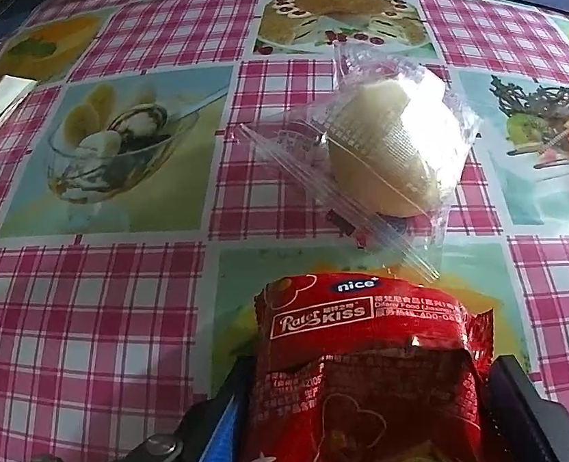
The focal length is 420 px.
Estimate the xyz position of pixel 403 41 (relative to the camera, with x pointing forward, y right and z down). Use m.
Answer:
(0.244, 0.071, -0.124)

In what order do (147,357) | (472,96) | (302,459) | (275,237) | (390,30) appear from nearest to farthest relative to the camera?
(302,459), (147,357), (275,237), (472,96), (390,30)

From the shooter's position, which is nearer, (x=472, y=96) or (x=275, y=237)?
(x=275, y=237)

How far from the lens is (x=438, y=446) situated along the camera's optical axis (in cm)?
8.2

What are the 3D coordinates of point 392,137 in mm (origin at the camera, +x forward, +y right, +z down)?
(140, 37, -33)

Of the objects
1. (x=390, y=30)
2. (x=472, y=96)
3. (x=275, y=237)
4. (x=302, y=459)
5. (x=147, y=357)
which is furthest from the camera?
(x=390, y=30)

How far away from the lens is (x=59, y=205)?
0.184 m

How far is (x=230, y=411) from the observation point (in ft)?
0.304

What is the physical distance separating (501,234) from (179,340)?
0.440ft

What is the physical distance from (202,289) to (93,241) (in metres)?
0.058

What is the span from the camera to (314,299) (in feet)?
0.363

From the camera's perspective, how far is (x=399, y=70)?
6.45 inches

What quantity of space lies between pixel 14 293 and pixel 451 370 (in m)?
0.176

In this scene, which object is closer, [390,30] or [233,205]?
[233,205]

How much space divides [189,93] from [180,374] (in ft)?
0.496

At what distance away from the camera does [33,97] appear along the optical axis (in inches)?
9.52

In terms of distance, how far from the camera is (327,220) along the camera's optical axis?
0.549 ft

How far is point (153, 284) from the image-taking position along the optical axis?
0.512 feet

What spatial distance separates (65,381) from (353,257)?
0.121 meters

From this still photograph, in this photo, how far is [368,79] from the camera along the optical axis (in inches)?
6.26

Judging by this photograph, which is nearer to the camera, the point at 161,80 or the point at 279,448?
the point at 279,448

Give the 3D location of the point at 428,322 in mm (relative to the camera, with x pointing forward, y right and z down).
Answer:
(95, 34, 22)

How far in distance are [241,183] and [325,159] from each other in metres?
0.041
